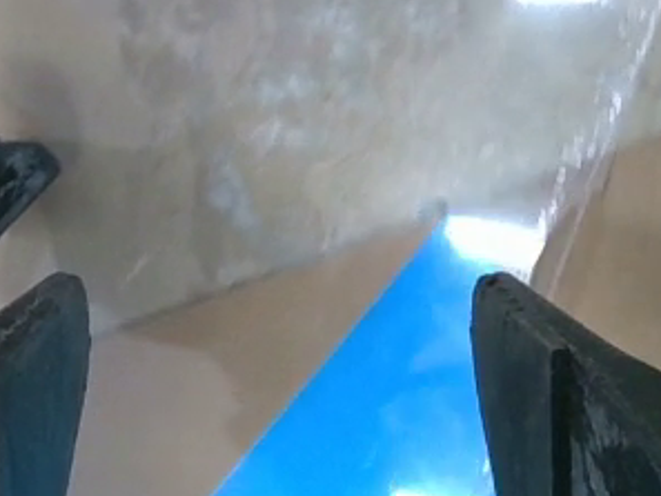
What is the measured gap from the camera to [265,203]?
0.828ft

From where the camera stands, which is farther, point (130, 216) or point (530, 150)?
point (130, 216)

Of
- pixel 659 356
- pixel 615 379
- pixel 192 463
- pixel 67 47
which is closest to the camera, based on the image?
pixel 615 379

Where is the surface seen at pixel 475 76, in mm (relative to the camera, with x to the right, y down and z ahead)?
(31, -37, 207)

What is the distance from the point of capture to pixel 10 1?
333 millimetres

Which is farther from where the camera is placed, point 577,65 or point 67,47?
point 67,47

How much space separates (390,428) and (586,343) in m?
0.117

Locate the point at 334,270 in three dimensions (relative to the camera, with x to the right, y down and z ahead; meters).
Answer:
(0.001, 0.005, 0.237)

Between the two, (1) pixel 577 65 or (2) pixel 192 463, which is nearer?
(1) pixel 577 65

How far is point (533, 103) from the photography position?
198mm

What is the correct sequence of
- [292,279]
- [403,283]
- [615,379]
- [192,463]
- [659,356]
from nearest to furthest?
1. [615,379]
2. [659,356]
3. [403,283]
4. [292,279]
5. [192,463]

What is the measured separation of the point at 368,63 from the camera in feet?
0.744

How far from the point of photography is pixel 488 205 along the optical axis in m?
0.207

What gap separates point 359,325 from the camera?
0.230 metres

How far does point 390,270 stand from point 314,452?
52 millimetres

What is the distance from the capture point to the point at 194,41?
268mm

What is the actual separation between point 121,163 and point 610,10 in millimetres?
162

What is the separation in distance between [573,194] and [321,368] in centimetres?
7.9

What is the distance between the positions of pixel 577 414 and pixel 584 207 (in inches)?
3.92

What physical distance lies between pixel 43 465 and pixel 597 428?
0.067 meters

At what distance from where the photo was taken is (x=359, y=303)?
23.2 centimetres

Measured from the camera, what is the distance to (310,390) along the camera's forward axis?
24.3 cm

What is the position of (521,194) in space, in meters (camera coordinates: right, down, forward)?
(0.039, -0.011, 0.201)
